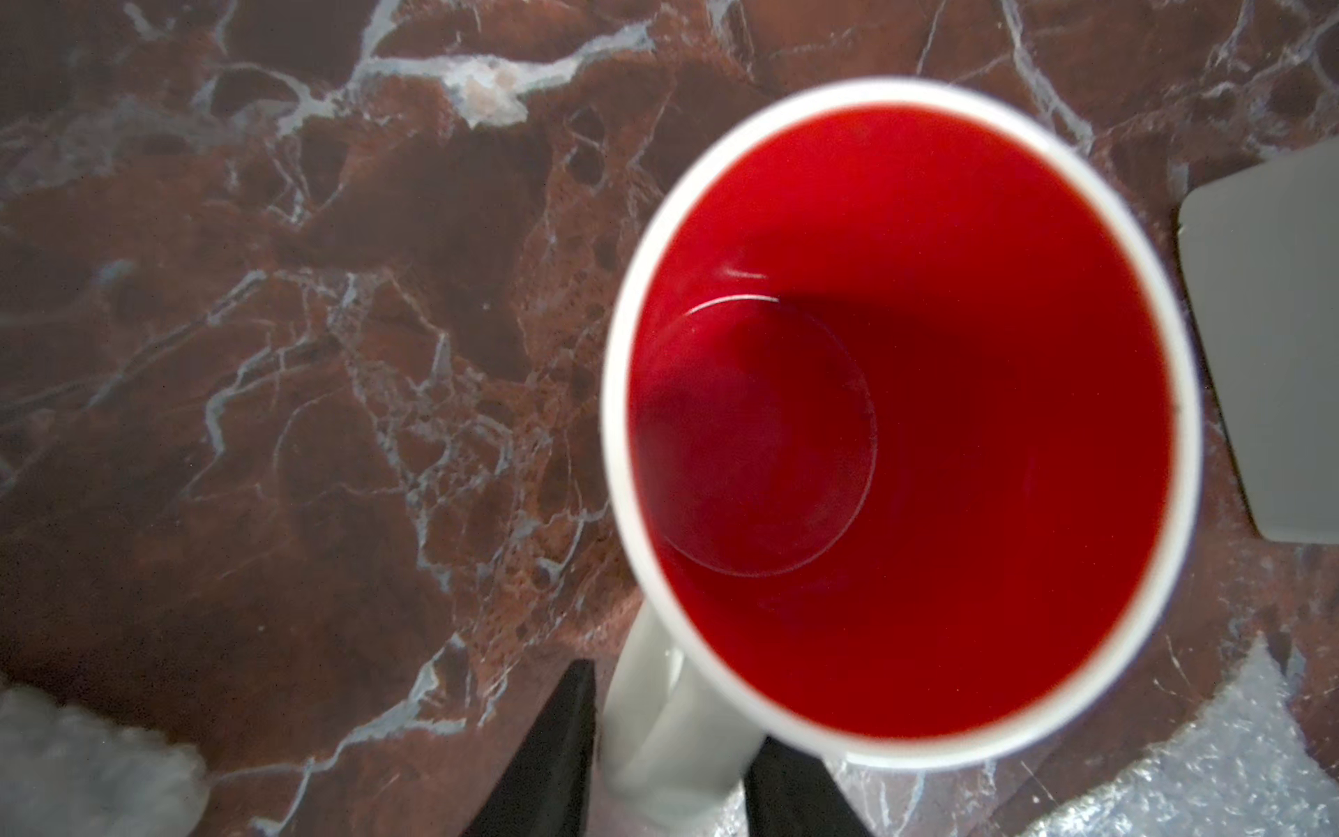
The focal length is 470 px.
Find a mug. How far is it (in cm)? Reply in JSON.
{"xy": [806, 446], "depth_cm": 13.5}
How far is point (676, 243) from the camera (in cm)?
6.3
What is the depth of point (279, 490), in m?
0.123
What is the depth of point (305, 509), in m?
0.123
